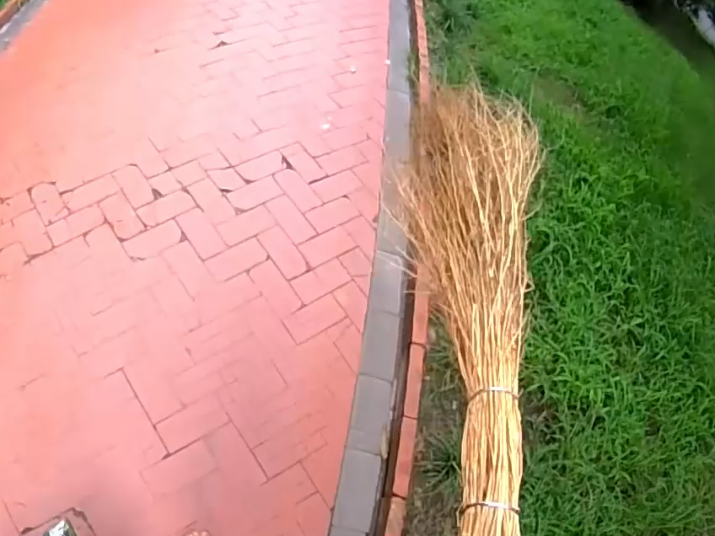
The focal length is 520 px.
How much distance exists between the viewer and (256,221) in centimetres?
167.4

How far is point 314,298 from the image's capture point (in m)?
1.598

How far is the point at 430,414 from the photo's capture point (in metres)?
1.456

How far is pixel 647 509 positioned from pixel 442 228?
120.2cm

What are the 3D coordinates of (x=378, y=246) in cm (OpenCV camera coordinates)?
(7.1, -7.4, 176.5)

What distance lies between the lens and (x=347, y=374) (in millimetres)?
1492

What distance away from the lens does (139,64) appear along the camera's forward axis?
189.9 centimetres

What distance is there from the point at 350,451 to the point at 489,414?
0.918m

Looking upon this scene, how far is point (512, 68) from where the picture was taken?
7.687ft

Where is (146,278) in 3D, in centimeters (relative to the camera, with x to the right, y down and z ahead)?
(-62.3, 2.2, 146.4)

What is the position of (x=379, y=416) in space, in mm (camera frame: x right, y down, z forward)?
(71, 423, 1466)

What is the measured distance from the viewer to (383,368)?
5.072 ft

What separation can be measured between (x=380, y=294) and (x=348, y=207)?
34.7 cm

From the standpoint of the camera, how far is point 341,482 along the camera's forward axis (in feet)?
4.355

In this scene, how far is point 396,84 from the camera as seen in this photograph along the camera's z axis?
2283 millimetres

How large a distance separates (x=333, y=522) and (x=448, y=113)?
40.99 inches
